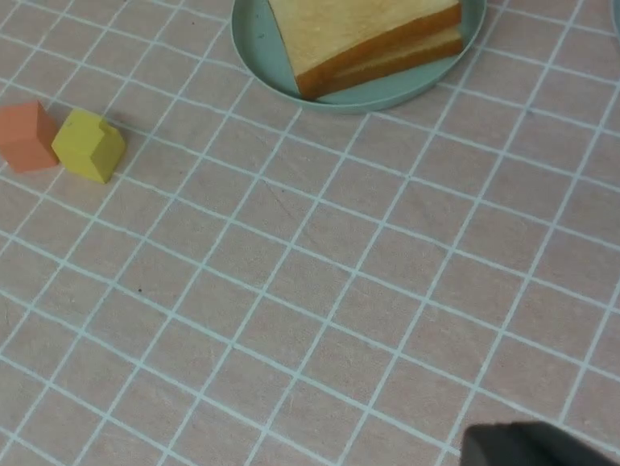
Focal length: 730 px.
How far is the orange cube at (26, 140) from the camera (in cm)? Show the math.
Actual span ≈ 5.0 cm
Edge pixels: (20, 104), (31, 170)
Span in pixels = sqrt((31 - 20)^2 + (170 - 104)^2) = 67 px
Distance from the camera = focal length * actual span / span in pixels = 730 * 5.0 / 67 = 54.5 cm
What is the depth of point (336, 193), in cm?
50.2
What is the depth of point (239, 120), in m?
0.545
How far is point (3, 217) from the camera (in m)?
0.553
